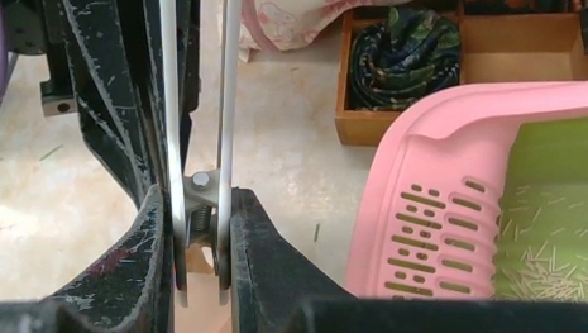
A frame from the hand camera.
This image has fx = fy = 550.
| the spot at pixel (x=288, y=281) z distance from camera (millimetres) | 87 |
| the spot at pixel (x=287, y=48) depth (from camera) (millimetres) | 483 |
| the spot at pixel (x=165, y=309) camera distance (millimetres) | 72 |
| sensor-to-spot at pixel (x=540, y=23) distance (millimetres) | 420 |
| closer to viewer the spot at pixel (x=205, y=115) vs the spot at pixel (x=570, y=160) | spot at pixel (x=570, y=160) |
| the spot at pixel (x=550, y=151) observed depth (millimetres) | 384 |
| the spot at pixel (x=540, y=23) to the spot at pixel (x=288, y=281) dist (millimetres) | 400 |
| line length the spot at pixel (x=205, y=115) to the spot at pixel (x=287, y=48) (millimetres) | 94 |
